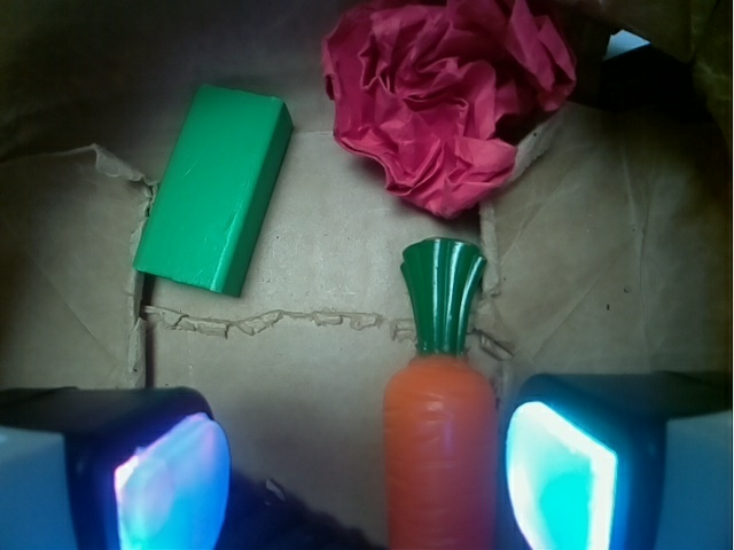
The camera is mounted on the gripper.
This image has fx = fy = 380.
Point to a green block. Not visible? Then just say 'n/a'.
216,189
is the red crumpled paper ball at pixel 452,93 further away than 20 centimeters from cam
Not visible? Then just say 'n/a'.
no
